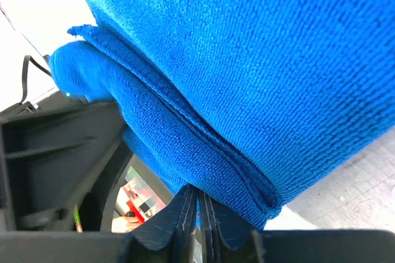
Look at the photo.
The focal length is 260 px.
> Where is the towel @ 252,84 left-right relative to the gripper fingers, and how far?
Right 21 mm.
